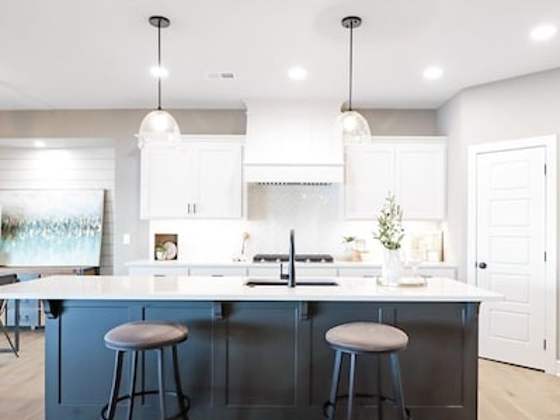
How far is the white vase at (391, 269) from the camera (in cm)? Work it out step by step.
Opposite edges: (392, 249), (390, 285)
Real span ≈ 24.9 cm
Span in the image = √((392 - 390)² + (285 - 249)²) = 36 px
Focal length ≈ 430 px
Distance from the camera = focal length · real span / span in the image = 430 · 24.9 / 36 = 297.4 cm
